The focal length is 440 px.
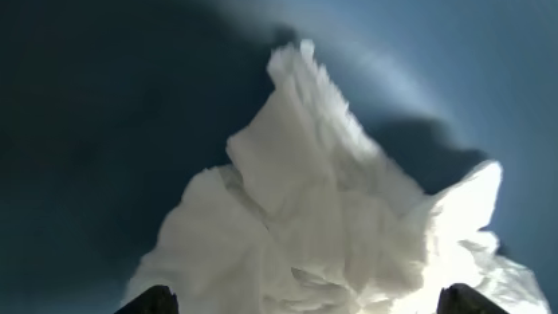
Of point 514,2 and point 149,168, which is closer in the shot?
point 514,2

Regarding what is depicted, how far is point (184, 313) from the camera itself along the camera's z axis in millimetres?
111

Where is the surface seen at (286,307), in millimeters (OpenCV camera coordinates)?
(2, 39, 112)

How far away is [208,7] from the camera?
0.375 ft

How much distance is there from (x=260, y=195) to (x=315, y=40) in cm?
4.6

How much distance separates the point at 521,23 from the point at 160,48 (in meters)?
0.092

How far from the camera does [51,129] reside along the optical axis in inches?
4.39

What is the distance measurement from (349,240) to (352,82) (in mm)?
45

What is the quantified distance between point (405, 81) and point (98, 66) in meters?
0.083

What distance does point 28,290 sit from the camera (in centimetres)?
11.4

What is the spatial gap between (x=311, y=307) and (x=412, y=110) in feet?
0.205

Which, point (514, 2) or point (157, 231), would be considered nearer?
point (514, 2)

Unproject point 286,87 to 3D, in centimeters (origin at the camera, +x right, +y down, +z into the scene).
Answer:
(0.2, -1.9, 11.9)

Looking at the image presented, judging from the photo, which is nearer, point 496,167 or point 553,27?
point 553,27

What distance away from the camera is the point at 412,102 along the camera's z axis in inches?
4.95

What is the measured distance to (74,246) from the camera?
11.8 centimetres

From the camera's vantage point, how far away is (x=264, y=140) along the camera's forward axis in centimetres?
11.9

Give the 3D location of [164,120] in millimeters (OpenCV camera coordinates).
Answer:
(-31, -10, 122)

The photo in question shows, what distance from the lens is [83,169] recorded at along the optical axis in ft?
0.384

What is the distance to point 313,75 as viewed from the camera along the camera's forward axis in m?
0.121
